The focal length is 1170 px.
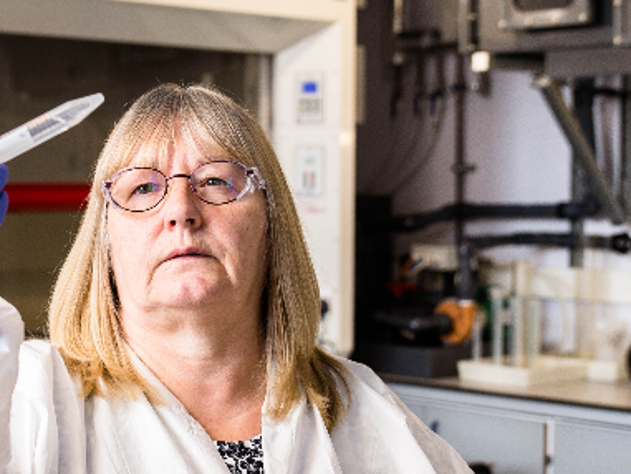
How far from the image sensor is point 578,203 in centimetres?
411

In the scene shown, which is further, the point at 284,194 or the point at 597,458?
the point at 597,458

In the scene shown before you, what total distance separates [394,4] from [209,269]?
3388 mm

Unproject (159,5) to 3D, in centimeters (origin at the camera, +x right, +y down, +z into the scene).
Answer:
(-42, -62, 312)

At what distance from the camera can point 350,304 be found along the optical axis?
3.71m

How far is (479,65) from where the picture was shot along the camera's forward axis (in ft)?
11.5

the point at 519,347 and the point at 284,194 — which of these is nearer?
the point at 284,194

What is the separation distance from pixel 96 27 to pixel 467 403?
1.56 meters

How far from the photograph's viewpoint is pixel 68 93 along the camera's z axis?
10.8 ft

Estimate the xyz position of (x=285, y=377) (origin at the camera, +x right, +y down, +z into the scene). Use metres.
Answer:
(-0.04, 0.17, 1.46)

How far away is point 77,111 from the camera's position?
1164 millimetres

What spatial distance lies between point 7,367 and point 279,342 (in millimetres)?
562

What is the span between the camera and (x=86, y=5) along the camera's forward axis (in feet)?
9.92

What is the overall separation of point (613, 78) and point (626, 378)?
1.01 m

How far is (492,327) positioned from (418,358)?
1.46 ft

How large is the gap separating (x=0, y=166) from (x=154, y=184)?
1.19 ft

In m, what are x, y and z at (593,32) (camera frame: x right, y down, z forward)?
(0.75, -0.56, 3.29)

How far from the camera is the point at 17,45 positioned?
3131 mm

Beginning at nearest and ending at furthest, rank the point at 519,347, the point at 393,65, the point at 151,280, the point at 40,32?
1. the point at 151,280
2. the point at 40,32
3. the point at 519,347
4. the point at 393,65

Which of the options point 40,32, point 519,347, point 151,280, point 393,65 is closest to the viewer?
point 151,280

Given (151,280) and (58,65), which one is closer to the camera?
(151,280)

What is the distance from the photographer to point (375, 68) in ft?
15.5

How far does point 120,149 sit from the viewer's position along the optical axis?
4.61ft
